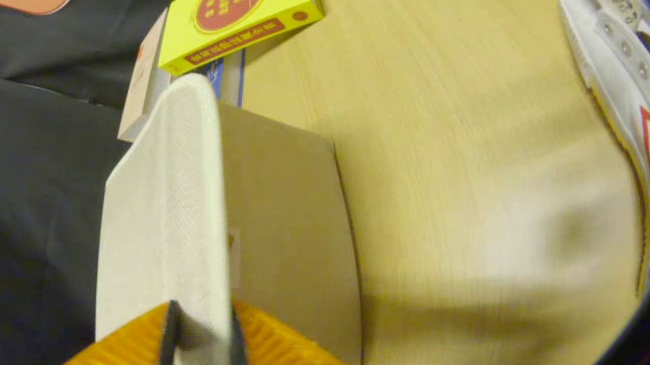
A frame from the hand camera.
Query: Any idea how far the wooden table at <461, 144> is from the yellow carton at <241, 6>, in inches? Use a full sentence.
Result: The segment joining the wooden table at <461, 144> and the yellow carton at <241, 6> has a length of 13.7 inches.
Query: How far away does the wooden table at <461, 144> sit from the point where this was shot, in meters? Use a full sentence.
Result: From the lens, the wooden table at <461, 144> is about 0.243 meters away.
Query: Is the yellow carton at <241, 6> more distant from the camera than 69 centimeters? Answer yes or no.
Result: no
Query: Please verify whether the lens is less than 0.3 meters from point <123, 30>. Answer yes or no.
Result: no
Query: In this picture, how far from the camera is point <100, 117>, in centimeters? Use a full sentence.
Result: In camera coordinates, point <100, 117> has a depth of 77.4 centimeters.
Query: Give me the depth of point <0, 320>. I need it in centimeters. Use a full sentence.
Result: The camera is separated from point <0, 320> by 46.3 centimeters.
